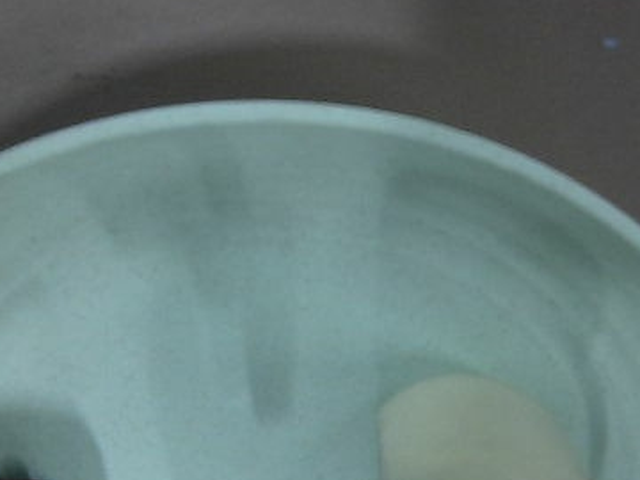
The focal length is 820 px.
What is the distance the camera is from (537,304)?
0.158 metres

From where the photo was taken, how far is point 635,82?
5.85 inches

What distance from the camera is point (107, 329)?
165 millimetres

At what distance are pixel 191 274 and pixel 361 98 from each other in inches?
1.83

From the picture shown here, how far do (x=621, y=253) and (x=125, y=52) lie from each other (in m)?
0.093

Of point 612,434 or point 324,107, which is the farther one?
point 612,434

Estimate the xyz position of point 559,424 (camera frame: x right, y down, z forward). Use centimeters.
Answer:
(5.1, 3.9, 17.1)

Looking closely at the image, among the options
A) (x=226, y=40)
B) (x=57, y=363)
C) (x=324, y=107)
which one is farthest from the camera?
(x=57, y=363)

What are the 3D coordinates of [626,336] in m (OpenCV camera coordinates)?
(0.060, 0.019, 0.155)

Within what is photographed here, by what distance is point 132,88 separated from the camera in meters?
0.151

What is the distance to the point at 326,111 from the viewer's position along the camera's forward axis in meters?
0.126

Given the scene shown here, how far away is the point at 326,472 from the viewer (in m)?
0.177

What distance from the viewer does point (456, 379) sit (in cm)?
16.7

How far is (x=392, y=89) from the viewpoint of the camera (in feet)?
0.493

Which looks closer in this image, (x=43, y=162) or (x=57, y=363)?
(x=43, y=162)

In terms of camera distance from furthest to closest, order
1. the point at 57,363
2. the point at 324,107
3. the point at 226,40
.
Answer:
1. the point at 57,363
2. the point at 226,40
3. the point at 324,107

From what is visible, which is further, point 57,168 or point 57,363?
point 57,363

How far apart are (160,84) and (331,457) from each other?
8.4cm

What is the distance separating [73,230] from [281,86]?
0.045 meters

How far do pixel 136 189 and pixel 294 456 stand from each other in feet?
0.221

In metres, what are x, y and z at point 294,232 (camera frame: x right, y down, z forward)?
(-0.005, -0.001, 0.155)

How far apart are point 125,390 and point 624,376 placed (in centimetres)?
10.2

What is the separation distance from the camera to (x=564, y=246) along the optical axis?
0.475 feet
